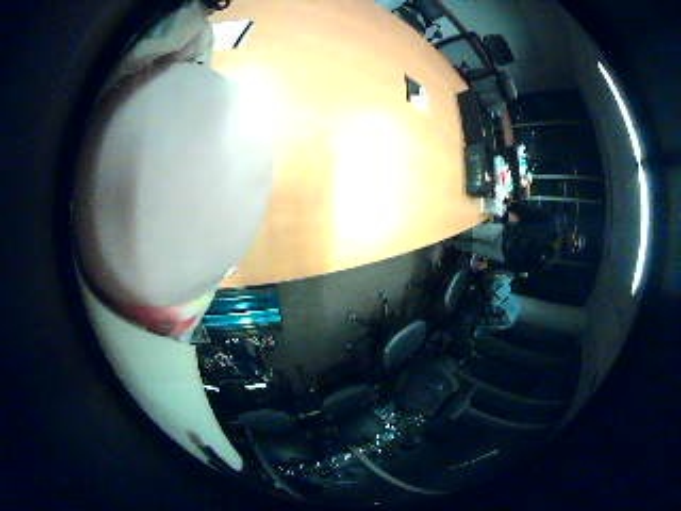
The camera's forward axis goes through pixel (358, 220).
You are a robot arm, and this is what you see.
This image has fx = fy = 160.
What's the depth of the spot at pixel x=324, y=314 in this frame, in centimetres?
125.2
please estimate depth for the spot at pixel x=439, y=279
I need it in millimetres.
2191
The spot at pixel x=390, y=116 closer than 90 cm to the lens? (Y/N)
Y
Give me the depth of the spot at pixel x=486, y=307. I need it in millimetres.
1403
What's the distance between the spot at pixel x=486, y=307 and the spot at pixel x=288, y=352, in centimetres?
219.3
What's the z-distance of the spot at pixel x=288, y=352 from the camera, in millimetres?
1085
